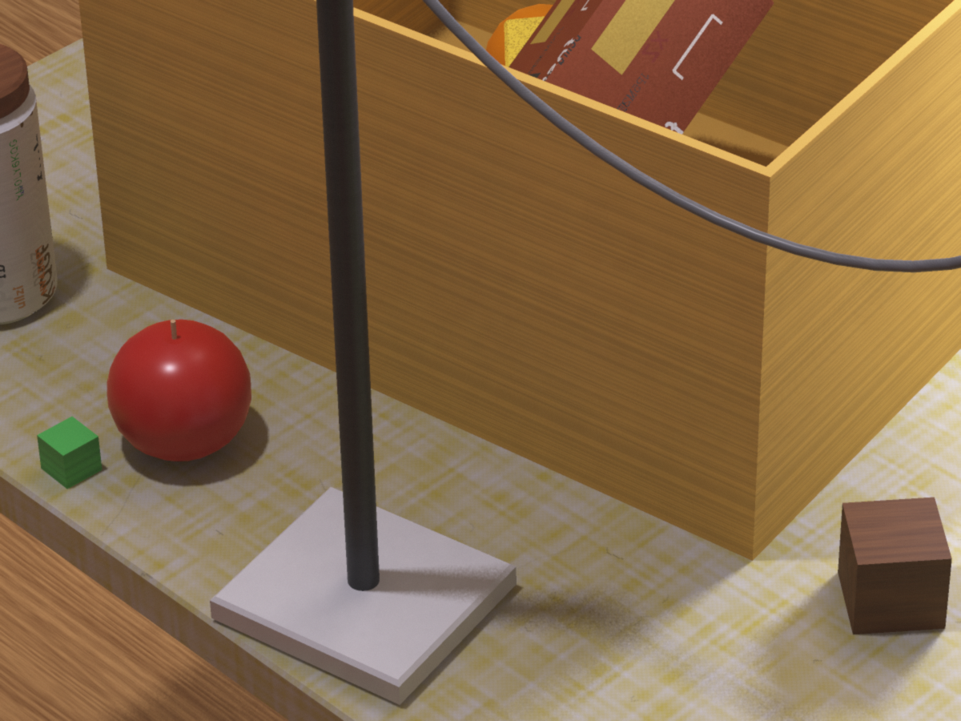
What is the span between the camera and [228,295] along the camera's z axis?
1.719 m

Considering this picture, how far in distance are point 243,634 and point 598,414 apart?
0.651 feet

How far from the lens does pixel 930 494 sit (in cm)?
161.8

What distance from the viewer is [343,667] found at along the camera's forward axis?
1517 millimetres

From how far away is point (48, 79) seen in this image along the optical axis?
1.912 metres

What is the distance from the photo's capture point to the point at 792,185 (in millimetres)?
1468

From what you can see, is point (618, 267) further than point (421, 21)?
No

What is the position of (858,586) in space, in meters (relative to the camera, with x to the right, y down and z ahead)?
(0.170, 0.102, 1.524)

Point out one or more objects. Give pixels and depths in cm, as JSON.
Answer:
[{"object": "cube", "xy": [70, 452], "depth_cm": 162.0}]

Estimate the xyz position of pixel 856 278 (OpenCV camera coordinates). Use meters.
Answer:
(0.174, -0.038, 1.563)

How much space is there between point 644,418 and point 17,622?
97.4cm

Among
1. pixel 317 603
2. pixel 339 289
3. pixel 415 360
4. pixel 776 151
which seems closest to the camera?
pixel 339 289

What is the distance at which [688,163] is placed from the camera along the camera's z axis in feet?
4.829

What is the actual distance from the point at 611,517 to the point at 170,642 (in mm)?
874

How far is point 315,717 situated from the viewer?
1524 millimetres

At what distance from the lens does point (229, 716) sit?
2.365 metres

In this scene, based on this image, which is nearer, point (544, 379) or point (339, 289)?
point (339, 289)

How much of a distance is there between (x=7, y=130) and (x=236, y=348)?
0.159 m
